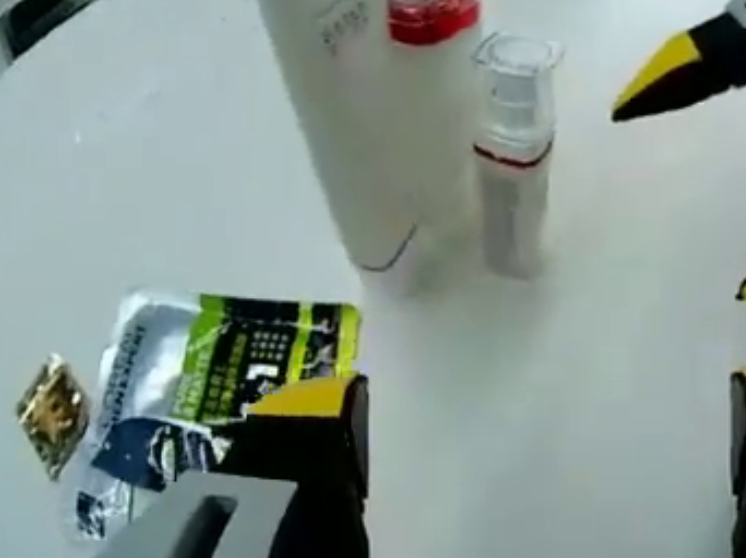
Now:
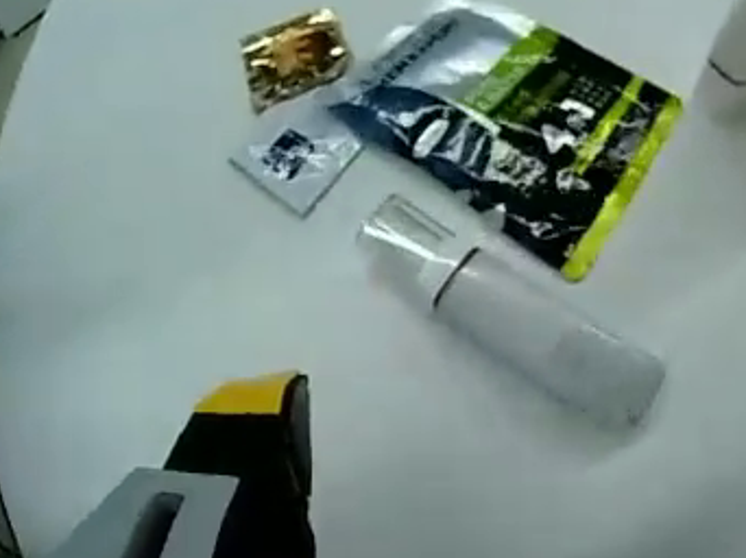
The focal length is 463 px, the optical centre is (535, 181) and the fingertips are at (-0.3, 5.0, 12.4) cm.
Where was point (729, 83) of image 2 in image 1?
[378, 272]
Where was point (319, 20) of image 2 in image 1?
[54, 368]
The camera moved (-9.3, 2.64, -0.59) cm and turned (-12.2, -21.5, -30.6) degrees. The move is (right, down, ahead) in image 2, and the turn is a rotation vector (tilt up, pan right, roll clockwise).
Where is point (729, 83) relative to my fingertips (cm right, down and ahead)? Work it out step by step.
In image 1: (378, 272)
Lens distortion: too large to triangulate
Depth by eye ≈ 21.7 cm
Right of the camera ≈ 9.9 cm
Down from the camera ≈ -5.0 cm
Offset = (right, down, depth) − fingertips = (9.9, -5.0, 21.7) − (-0.3, 5.0, 12.4) = (10.2, -10.0, 9.3) cm
Would the fingertips close on that exact spot? no
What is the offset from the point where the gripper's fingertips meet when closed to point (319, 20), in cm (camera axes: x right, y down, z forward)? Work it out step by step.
In image 1: (54, 368)
Lens distortion: too large to triangulate
Depth by eye ≈ 25.1 cm
Right of the camera ≈ -13.4 cm
Down from the camera ≈ -9.9 cm
Offset = (right, down, depth) − fingertips = (-13.4, -9.9, 25.1) − (-0.3, 5.0, 12.4) = (-13.1, -14.9, 12.7) cm
Would the fingertips close on that exact spot? no
